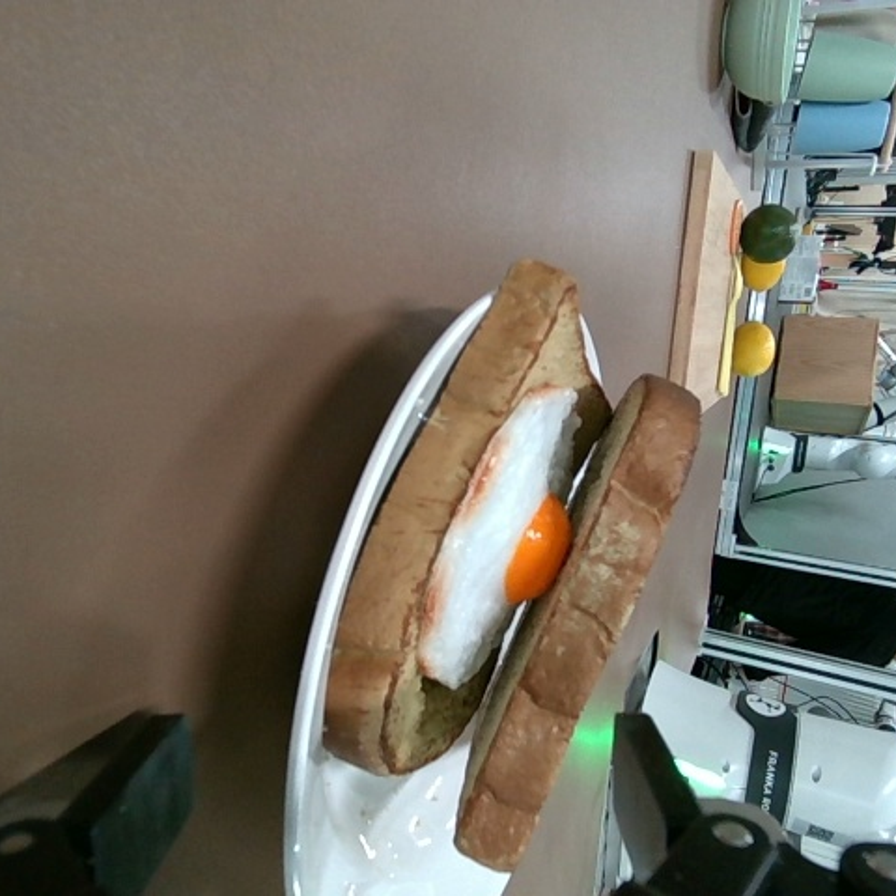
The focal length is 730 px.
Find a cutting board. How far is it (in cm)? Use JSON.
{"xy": [706, 269], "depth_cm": 66.4}
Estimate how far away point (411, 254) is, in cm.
21.7
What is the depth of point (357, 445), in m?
0.205
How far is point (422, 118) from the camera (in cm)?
21.1
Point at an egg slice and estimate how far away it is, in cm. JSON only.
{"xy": [506, 542], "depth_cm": 18.5}
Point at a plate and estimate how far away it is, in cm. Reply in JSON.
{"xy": [364, 835], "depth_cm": 19.4}
